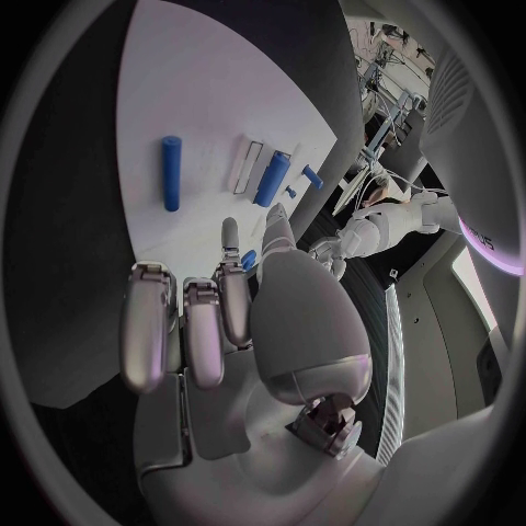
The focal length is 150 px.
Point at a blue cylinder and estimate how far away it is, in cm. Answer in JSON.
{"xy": [172, 145], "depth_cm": 7.6}
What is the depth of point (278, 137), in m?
0.160
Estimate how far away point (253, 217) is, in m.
0.262
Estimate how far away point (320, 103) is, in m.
0.158
